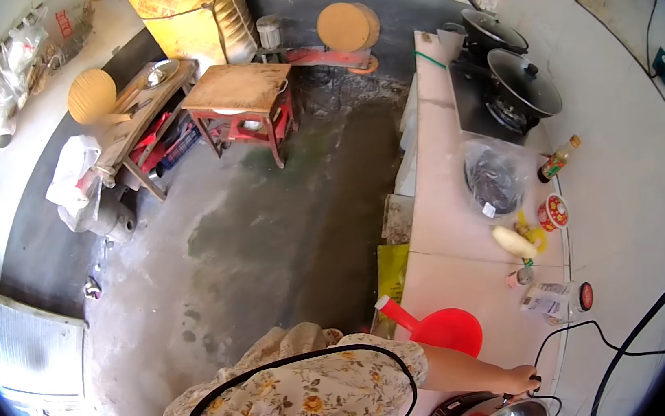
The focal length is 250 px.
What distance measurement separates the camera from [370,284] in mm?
1308

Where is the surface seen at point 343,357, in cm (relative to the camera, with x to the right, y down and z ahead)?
(1.2, 15.2, 22.3)

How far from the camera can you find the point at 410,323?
49.4 centimetres

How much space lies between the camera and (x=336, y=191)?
1575 millimetres

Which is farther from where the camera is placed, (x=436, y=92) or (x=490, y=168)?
(x=436, y=92)

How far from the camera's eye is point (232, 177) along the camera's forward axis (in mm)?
1600

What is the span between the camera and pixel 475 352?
0.439m

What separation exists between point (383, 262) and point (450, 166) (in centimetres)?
74.7

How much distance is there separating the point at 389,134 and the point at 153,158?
1.648m

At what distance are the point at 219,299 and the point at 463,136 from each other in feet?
4.717

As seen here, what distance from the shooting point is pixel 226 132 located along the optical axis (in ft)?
5.436

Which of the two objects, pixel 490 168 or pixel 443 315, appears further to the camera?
pixel 490 168

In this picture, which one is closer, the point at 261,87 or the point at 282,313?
the point at 261,87

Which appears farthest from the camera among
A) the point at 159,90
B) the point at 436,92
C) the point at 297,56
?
the point at 297,56

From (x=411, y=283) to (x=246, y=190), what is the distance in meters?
1.260

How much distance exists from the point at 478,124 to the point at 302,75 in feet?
5.147

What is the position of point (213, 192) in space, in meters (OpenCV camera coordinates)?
(-0.793, -0.091, 1.549)

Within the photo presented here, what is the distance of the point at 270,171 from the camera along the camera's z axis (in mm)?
1645

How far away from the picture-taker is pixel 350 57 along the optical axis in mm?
1654

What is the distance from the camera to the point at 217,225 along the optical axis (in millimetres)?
1483

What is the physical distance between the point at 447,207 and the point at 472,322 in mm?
326

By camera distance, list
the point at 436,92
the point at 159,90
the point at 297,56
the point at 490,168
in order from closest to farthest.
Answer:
the point at 490,168 < the point at 436,92 < the point at 159,90 < the point at 297,56

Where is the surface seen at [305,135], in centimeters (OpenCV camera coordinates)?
(-19.6, -51.8, 176.3)
